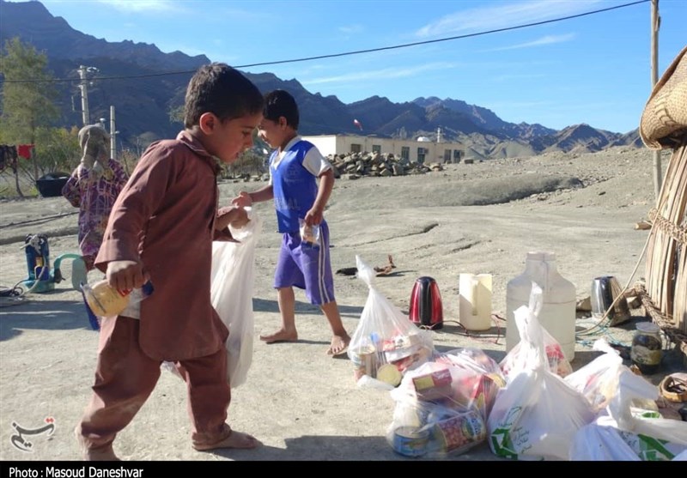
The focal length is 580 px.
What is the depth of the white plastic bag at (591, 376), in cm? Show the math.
Endpoints: (618, 351), (582, 395)
Real span: about 26.4 cm
Apparent span = sqrt((618 - 582)^2 + (395 - 351)^2) = 57 px
Distance from the camera = focal length * real span / apparent span = 580 * 26.4 / 57 = 268.6 cm
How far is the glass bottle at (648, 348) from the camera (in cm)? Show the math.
Endpoints: (649, 321), (644, 373)
Real span: about 31.7 cm
Apparent span = sqrt((649 - 644)^2 + (373 - 321)^2) = 52 px
Distance from the camera = focal length * real span / apparent span = 580 * 31.7 / 52 = 353.6 cm
